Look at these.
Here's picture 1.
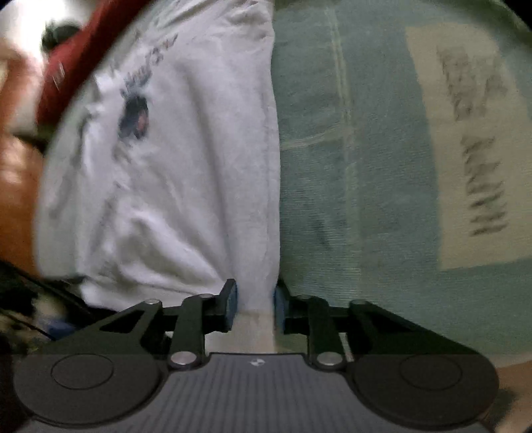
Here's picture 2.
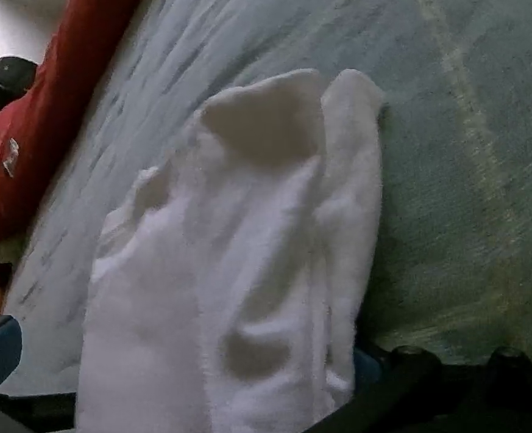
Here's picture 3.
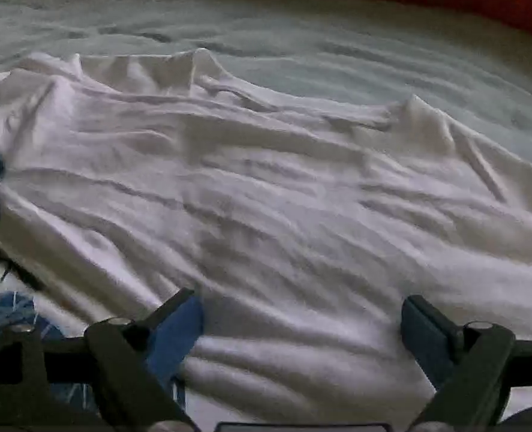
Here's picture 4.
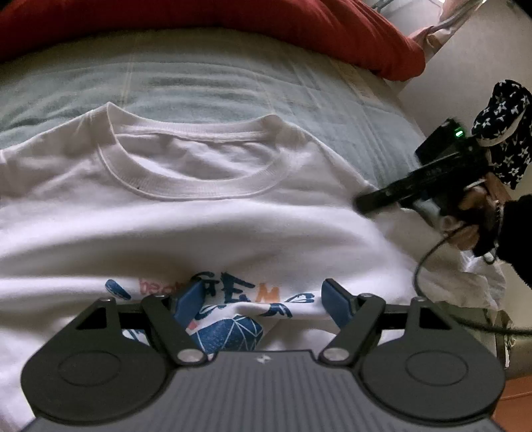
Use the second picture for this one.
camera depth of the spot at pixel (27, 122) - 100.0 centimetres.
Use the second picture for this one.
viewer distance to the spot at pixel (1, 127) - 132.9 centimetres.
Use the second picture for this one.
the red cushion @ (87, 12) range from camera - 69.5 centimetres.
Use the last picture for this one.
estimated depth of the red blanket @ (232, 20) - 30.1 centimetres.
